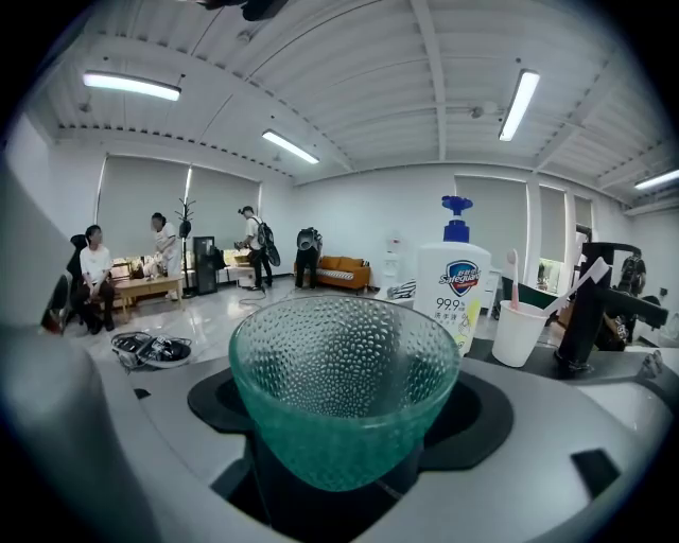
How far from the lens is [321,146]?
230.4 cm

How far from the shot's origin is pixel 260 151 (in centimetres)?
257.5

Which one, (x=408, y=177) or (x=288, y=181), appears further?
(x=288, y=181)

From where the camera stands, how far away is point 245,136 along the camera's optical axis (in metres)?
2.030

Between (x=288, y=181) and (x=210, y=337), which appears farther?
(x=288, y=181)

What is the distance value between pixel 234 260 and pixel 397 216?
3.679 meters

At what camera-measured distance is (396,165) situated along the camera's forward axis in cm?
276.3

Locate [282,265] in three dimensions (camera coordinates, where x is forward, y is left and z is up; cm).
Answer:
(433.8, 164.0, 21.2)

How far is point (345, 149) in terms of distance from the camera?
261.5 centimetres

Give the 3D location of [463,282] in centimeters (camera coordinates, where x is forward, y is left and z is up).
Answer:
(13.6, -12.2, -0.9)

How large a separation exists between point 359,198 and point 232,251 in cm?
311.7

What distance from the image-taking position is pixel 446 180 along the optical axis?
245.8 centimetres

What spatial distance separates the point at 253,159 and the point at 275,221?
62.62 inches

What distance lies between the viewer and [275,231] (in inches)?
156.02

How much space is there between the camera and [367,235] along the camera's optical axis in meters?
3.369

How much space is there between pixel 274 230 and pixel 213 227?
148.6 centimetres

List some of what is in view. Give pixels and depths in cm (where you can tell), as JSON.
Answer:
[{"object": "white soap pump bottle", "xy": [454, 277], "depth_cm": 13.9}, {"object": "green dimpled glass cup", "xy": [345, 387]}]

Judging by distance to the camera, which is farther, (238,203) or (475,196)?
(238,203)
